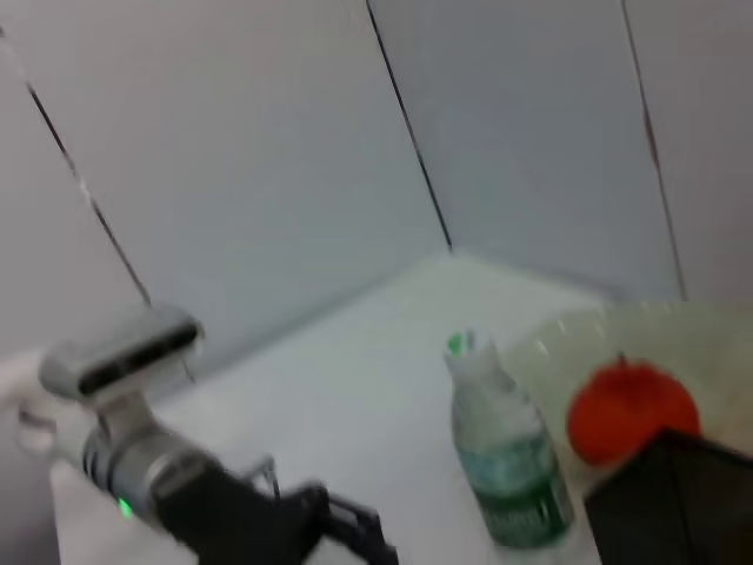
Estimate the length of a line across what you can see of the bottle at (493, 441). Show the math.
True size ≈ 5.6 cm
Opposite edges: (458, 454), (543, 425)
Apparent size = sqrt((543 - 458)^2 + (454 - 425)^2) = 90 px
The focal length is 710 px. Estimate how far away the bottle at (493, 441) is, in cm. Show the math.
Depth = focal length * true size / apparent size = 710 * 5.6 / 90 = 44.2 cm
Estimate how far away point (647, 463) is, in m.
0.391
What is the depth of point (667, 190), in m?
0.630
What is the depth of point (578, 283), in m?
0.808
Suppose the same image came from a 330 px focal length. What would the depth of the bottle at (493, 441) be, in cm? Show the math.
Depth = focal length * true size / apparent size = 330 * 5.6 / 90 = 20.5 cm
